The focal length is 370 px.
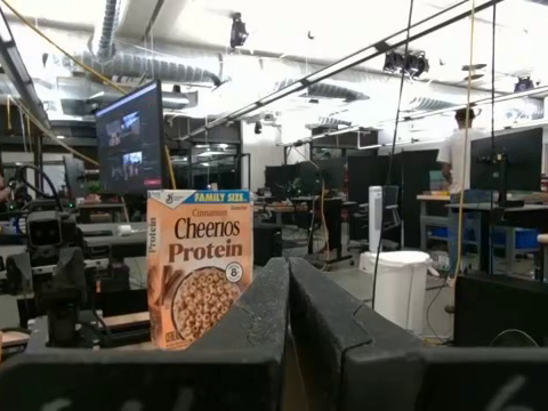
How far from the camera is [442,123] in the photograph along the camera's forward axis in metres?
5.432

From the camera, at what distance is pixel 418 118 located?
212.86 inches

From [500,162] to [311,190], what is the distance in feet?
7.909

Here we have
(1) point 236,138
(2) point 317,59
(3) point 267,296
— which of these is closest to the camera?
(3) point 267,296

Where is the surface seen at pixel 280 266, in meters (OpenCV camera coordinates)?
(0.002, 0.016, 0.098)

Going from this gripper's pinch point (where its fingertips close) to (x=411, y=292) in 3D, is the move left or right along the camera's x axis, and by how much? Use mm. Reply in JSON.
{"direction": "right", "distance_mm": 982}

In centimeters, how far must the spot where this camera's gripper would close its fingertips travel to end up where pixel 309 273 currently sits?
1.7

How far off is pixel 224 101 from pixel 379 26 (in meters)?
2.180

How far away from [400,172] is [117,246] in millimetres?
4879

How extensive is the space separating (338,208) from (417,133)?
5.932 feet

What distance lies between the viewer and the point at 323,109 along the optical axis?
223.87 inches

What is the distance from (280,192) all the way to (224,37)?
2.151 m

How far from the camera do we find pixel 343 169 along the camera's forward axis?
16.288 feet

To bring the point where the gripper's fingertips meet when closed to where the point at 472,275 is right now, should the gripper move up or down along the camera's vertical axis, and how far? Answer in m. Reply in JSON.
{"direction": "down", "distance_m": 0.391}

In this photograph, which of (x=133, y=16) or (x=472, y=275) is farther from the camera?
(x=133, y=16)

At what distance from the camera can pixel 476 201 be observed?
10.115 ft

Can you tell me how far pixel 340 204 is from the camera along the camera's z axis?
15.767 ft

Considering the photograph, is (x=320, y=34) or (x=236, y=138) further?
(x=236, y=138)

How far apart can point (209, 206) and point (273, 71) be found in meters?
4.533

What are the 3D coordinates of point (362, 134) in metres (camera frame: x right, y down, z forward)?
(1.321, -1.072, 5.623)

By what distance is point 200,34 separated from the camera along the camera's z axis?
4.258m

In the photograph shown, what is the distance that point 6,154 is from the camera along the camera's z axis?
4.766m

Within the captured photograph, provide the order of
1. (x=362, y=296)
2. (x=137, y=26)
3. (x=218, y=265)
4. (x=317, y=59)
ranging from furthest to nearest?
(x=317, y=59) > (x=137, y=26) > (x=362, y=296) > (x=218, y=265)

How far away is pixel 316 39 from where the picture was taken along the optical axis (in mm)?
4422

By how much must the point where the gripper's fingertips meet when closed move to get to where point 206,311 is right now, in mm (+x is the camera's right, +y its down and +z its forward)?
(-141, 191, 616)

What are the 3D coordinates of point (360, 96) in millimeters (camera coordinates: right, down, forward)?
(1256, -1598, 5481)

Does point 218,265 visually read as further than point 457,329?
No
